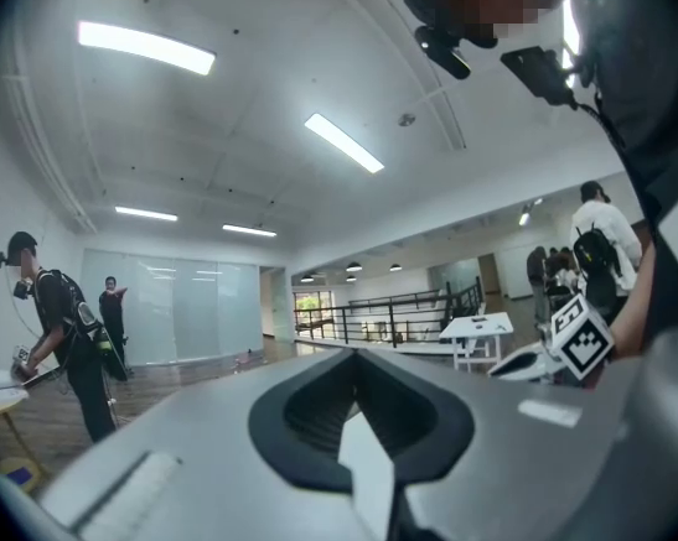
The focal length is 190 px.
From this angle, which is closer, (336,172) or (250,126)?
(250,126)

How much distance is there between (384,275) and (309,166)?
10.468 ft

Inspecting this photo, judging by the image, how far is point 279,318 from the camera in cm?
545.8

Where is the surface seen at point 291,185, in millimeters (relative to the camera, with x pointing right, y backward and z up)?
(-1023, -3747, 1816)

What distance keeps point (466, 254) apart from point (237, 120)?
17.036 ft

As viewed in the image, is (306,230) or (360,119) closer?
(360,119)

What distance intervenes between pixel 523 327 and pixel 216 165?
643.9 centimetres

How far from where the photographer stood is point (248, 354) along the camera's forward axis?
400.3 centimetres

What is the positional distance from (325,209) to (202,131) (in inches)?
126.30

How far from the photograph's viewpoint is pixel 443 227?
9.187ft

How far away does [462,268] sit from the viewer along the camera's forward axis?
157.23 inches

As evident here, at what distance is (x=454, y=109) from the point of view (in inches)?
68.21

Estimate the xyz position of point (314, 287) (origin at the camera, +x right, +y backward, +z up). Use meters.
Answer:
(-0.695, -5.241, -0.486)

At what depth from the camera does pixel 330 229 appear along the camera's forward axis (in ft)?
15.04

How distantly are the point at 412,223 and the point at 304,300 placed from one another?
11.800 feet

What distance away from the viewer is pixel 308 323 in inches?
205.16

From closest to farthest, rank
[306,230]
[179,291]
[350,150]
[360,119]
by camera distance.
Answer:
[350,150]
[360,119]
[179,291]
[306,230]

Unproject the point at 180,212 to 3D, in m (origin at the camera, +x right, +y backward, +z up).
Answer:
(-3.797, -3.670, 1.332)

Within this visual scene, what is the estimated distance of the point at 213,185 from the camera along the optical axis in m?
3.29

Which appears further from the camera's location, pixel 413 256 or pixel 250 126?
pixel 413 256

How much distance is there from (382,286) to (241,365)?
370.2 cm

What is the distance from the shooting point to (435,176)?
110.77 inches

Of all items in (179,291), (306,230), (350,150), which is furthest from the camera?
(306,230)
